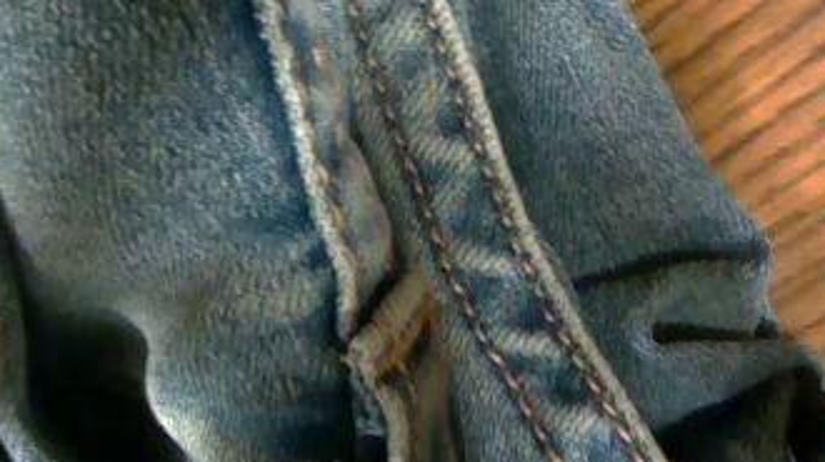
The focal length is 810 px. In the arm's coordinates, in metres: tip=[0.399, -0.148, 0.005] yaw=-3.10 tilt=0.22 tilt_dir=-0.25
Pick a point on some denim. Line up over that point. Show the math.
Denim: pixel (148, 116)
Spot straight below the gripper: (408, 424)
Gap right in the picture ~ -0.022 m
Gap up in the picture ~ 0.040 m
Picture right, in the arm's axes = (cos(yaw), sin(yaw)) = (cos(-3.10), sin(-3.10)) = (-0.999, -0.042)
Picture up, in the arm's axes = (-sin(yaw), cos(yaw)) = (0.042, -0.999)
Move = gap right * picture right + gap up * picture up = -0.022 * (-0.999, -0.042) + 0.040 * (0.042, -0.999) = (0.024, -0.039) m
Goal = tip + move = (0.399, -0.148) + (0.024, -0.039) = (0.423, -0.187) m
Length of the move = sqrt(0.024**2 + (-0.039)**2) = 0.046 m
Lined up before the move (within 0.02 m)? 0.046 >= 0.02, so no
